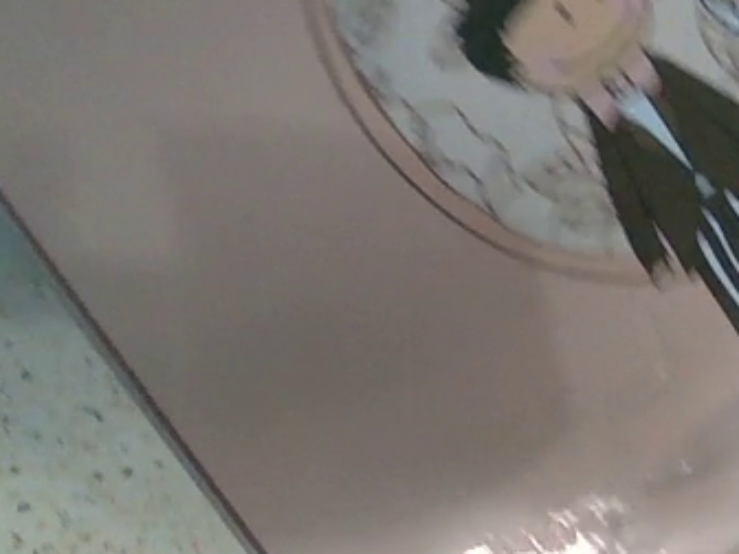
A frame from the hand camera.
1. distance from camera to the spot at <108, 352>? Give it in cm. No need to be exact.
15 cm
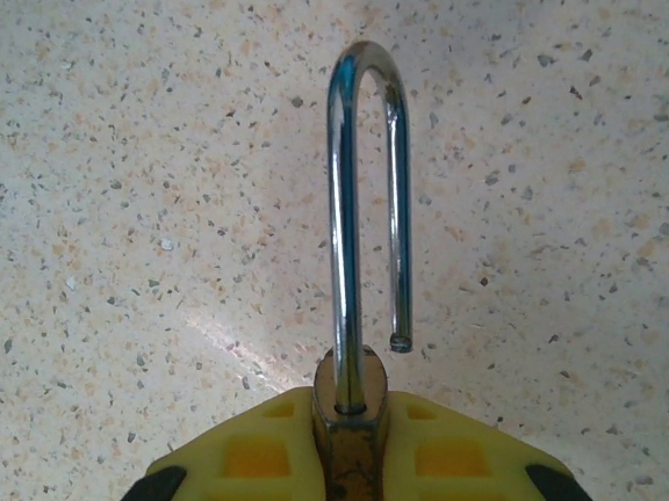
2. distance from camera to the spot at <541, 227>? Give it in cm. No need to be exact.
12 cm
